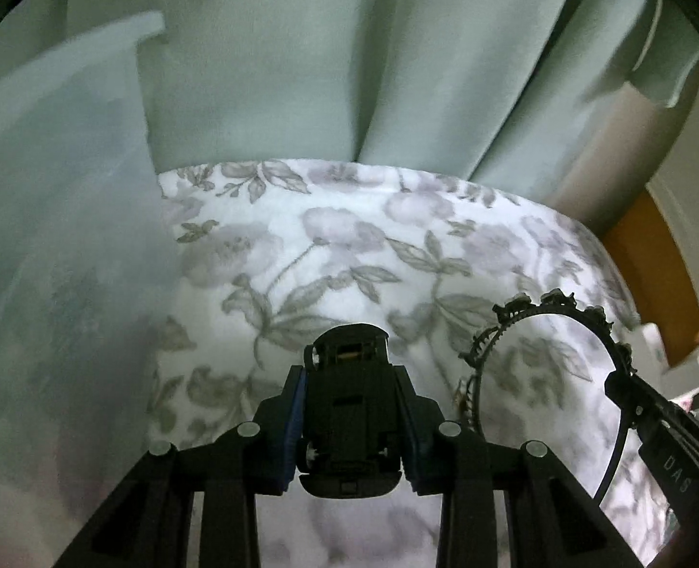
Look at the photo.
[request] Where along the depth axis is the spot at pixel x=105, y=360, counting from the camera?
[reply] Approx. 0.10m
[request] How long would a straight line from the spot at pixel x=205, y=314 to the spot at pixel x=503, y=190 be?
[reply] Approx. 0.30m
[request] How far is the spot at pixel x=110, y=207 to the spot at pixel x=179, y=231?
[reply] Approx. 0.12m
